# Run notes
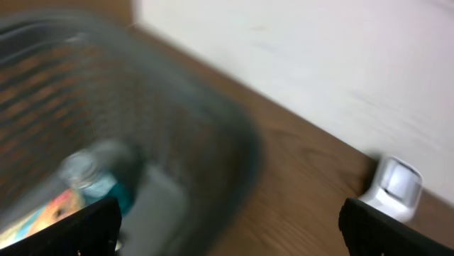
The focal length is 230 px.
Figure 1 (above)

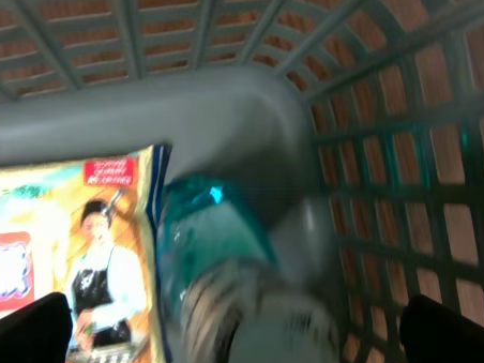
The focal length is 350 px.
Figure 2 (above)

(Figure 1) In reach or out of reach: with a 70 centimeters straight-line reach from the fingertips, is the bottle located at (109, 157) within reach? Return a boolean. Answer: true
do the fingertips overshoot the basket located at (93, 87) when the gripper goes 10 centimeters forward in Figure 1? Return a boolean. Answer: false
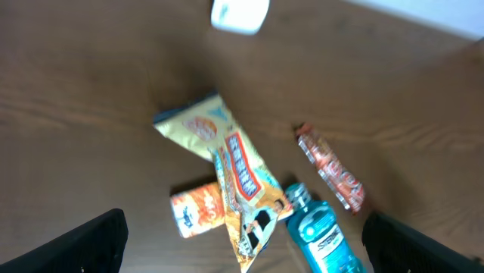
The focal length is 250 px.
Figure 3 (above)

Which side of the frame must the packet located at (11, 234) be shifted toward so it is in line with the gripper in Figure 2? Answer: right
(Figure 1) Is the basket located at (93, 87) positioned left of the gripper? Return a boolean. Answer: true
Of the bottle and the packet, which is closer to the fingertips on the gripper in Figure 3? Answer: bottle
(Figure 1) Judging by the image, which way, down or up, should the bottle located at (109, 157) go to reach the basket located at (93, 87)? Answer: up
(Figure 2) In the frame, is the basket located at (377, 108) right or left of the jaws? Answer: right
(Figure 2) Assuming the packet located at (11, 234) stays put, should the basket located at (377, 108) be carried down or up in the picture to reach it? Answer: down
